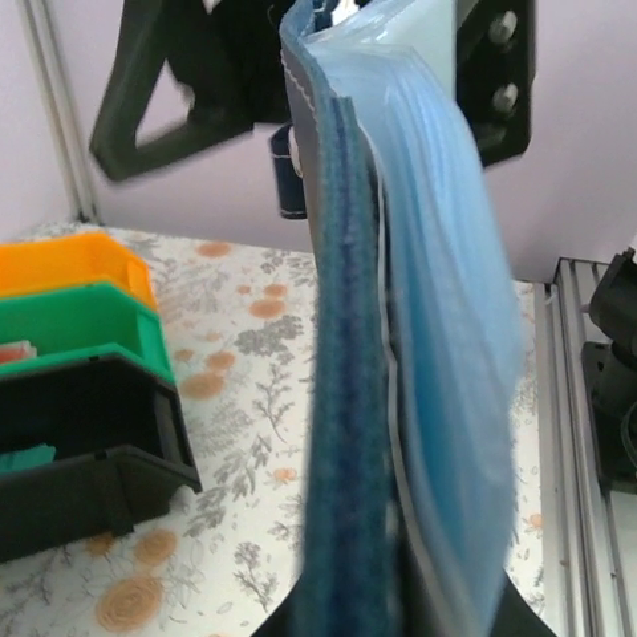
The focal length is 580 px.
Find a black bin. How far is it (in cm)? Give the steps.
Location: (93, 408)
Endpoints: (3, 378), (37, 551)
Apparent size = sqrt((37 - 3)^2 + (551 - 378)^2) = 176 px
Physical size: about 12.9 cm
Distance from the camera = focal length * physical size / apparent size = 580 * 12.9 / 176 = 42.5 cm
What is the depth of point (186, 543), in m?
0.403
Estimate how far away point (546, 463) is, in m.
0.485
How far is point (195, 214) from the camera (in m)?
0.865
